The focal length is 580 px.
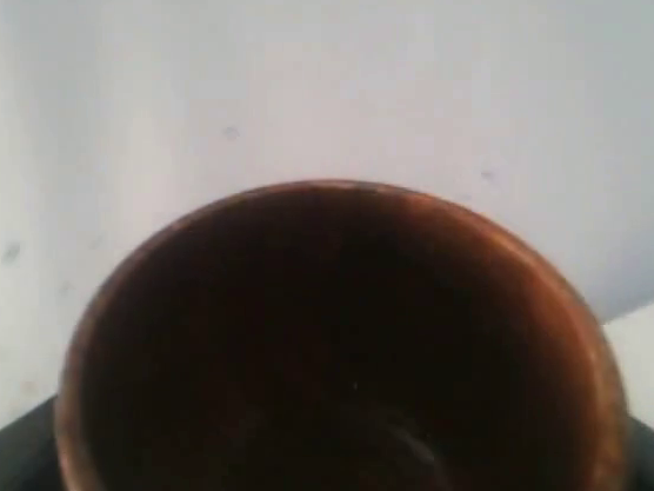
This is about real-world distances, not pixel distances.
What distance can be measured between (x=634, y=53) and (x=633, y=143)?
7.8 centimetres

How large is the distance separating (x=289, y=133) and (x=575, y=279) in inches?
12.31

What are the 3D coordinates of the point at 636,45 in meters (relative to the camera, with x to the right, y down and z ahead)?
(0.265, -0.171, 0.497)

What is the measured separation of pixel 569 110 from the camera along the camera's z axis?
19.52 inches

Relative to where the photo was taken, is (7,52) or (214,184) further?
(214,184)

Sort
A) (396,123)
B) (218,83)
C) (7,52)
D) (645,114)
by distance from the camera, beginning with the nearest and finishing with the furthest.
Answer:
1. (7,52)
2. (218,83)
3. (396,123)
4. (645,114)

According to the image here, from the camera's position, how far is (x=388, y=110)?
0.448 m

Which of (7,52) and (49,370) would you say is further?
(49,370)

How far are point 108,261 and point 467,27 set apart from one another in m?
0.325

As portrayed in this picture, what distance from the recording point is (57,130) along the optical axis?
38.2 centimetres

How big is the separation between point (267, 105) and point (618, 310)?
0.405 m

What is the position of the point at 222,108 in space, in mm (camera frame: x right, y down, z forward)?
(-74, -98, 410)

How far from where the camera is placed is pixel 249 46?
40.2 cm

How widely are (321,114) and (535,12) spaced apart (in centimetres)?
19.3

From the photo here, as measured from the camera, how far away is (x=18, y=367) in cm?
43.2

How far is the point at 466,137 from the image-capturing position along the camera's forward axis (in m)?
0.475

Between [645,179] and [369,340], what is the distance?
20.20 inches

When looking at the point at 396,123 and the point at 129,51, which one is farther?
the point at 396,123

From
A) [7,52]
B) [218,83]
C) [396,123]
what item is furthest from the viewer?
[396,123]

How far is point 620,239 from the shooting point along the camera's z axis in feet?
1.821

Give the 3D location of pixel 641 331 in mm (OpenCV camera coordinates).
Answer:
(269, 73, 507)

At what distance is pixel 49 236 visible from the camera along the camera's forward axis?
40.5cm

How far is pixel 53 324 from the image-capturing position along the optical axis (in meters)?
0.428
